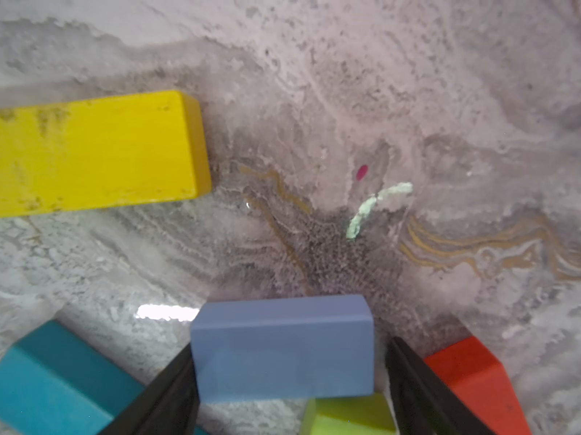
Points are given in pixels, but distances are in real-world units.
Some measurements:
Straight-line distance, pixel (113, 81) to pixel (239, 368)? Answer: about 9.8 cm
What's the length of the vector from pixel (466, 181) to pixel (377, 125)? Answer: about 3.6 cm
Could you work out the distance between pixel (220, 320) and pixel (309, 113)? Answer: about 7.1 cm
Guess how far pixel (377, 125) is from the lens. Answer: about 8.1 cm
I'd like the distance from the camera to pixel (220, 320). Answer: about 8.2 cm
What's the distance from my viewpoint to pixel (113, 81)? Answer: about 8.0 cm
